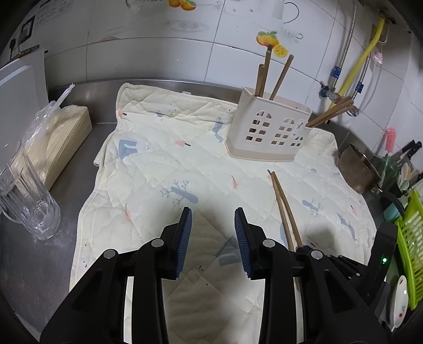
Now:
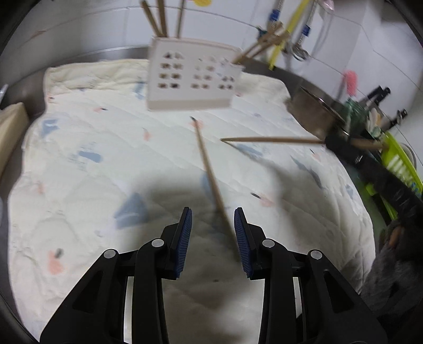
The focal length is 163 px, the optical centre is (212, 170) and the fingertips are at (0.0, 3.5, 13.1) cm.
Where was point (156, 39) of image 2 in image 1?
[253, 97]
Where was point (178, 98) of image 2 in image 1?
[258, 150]
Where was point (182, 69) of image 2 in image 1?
[268, 127]
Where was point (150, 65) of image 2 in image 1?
[239, 115]
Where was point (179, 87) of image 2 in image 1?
[262, 142]
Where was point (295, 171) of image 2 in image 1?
[339, 225]
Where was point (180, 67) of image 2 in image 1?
[267, 125]
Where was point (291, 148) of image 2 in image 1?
[337, 204]
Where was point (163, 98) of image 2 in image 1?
[246, 149]
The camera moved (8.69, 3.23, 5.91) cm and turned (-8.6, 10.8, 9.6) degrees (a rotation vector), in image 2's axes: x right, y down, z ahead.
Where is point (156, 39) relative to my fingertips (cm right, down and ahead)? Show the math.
In image 1: (253, 97)
Lens distortion: too large to triangulate
Depth ≈ 18.0 cm
Right of the camera ≈ -8.8 cm
Down from the camera ≈ -20.5 cm
From the fingertips = (right, down, depth) - fingertips = (-8.8, -20.5, 18.0) - (0.0, 3.5, 13.1) = (-8.8, -24.0, 4.9) cm
Between the fingers? no
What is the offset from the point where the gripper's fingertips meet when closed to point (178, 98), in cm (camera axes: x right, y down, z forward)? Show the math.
In image 1: (258, 150)
Lens distortion: too large to triangulate
Depth ≈ 28.6 cm
Right of the camera ≈ -6.6 cm
Down from the camera ≈ -13.8 cm
From the fingertips = (right, down, depth) - fingertips = (-6.6, -13.8, 28.6) - (0.0, 3.5, 13.1) = (-6.6, -17.3, 15.5) cm
Between the fingers? no
